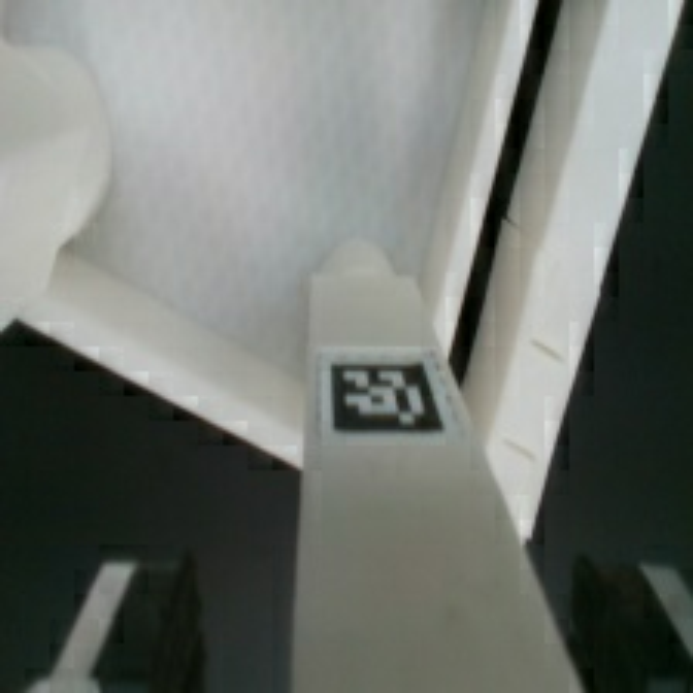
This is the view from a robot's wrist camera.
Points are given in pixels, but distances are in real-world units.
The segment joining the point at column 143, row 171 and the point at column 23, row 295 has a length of 4.8 centimeters.
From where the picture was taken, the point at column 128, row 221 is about 16.6 centimeters away.
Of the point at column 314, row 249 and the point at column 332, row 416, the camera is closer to the point at column 332, row 416.
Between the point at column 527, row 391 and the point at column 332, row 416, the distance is 9.0 centimeters.
